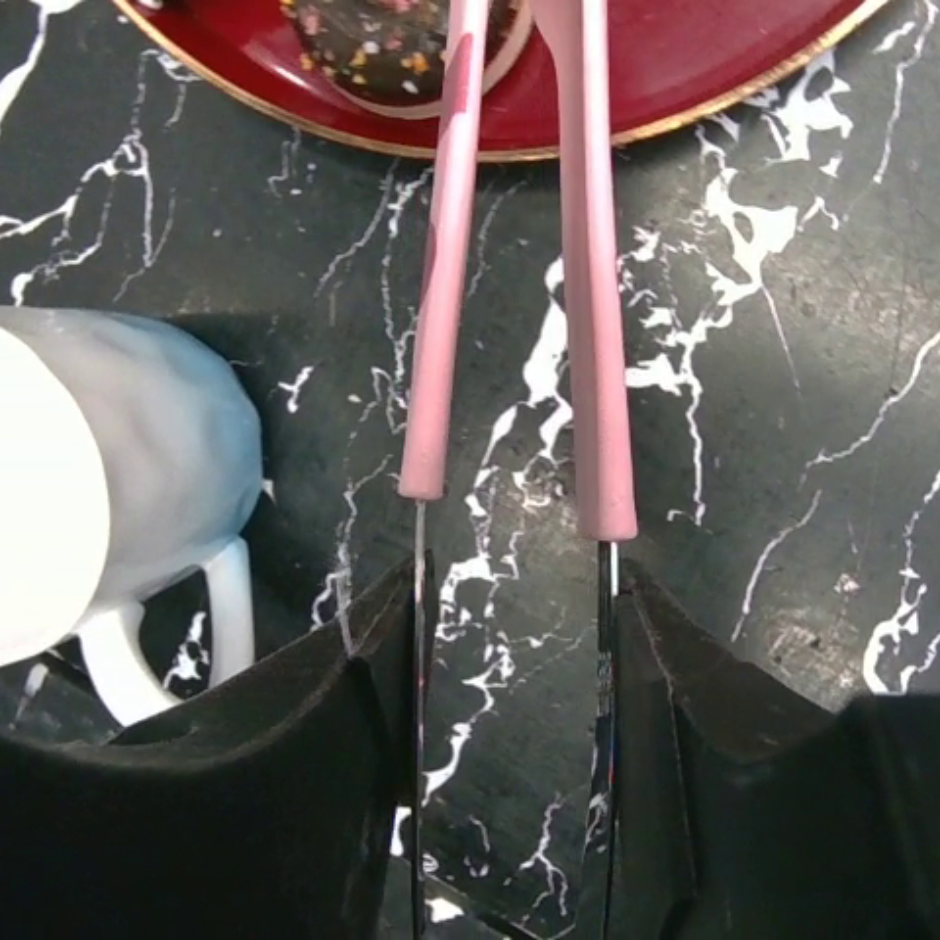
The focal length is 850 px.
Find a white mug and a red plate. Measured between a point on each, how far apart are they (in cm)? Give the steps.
White mug: pixel (14, 461), depth ≈ 19.3 cm
Red plate: pixel (702, 49), depth ≈ 23.6 cm
Gap across the image ≈ 20.1 cm
Depth gap = 23.6 − 19.3 = 4.3 cm
Distance = √(gap across the image² + depth gap²) = √(20.1² + 4.3²) = 20.6 cm
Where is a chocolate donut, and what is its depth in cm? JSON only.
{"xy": [373, 69], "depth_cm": 22.0}
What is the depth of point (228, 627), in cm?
25.6
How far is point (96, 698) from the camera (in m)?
0.307
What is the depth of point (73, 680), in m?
0.307
